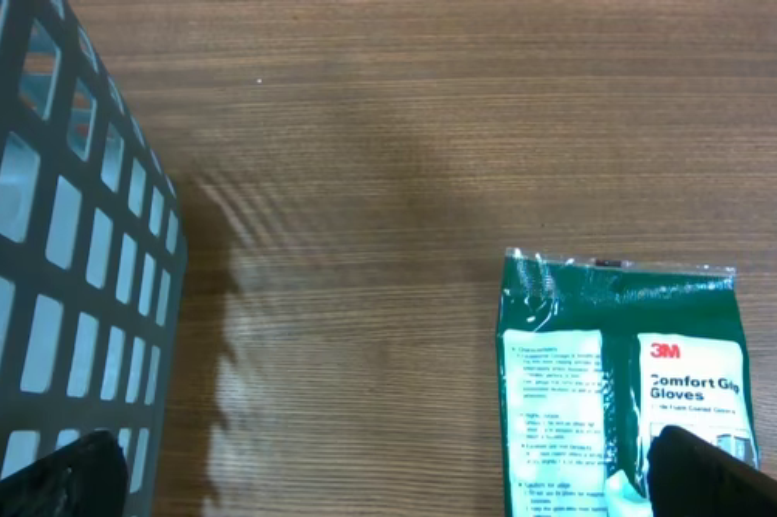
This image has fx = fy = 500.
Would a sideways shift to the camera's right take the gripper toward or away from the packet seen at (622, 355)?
Toward
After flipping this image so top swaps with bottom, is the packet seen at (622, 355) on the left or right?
Right
